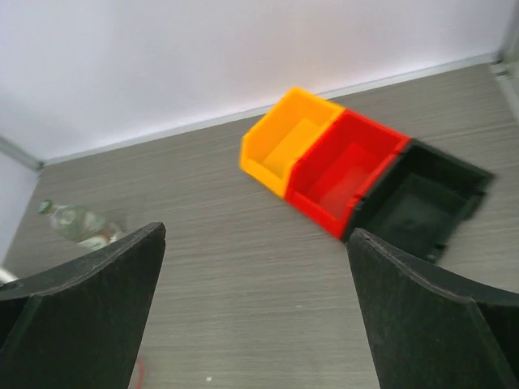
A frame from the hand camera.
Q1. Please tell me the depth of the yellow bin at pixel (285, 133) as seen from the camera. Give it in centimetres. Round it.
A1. around 64 cm

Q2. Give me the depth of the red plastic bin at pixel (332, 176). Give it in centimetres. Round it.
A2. around 56 cm

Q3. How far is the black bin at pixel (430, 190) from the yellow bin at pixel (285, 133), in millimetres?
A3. around 284 mm

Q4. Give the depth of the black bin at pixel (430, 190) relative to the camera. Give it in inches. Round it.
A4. around 19 in

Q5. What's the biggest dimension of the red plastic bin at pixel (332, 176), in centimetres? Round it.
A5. around 18 cm

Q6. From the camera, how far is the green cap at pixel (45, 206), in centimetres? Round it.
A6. around 53 cm

